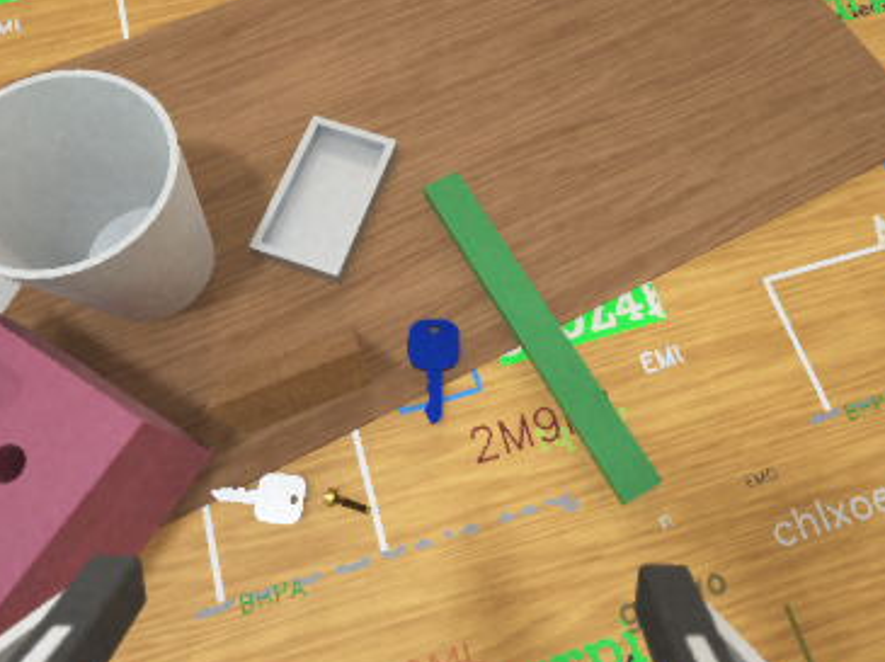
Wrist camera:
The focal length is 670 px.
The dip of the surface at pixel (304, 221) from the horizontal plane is 0°.
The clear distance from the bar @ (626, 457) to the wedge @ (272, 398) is 64 mm.
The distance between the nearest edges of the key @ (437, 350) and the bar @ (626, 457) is 21 mm.
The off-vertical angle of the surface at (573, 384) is 90°.
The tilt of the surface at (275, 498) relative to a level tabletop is 0°.
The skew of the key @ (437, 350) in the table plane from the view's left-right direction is 90°.
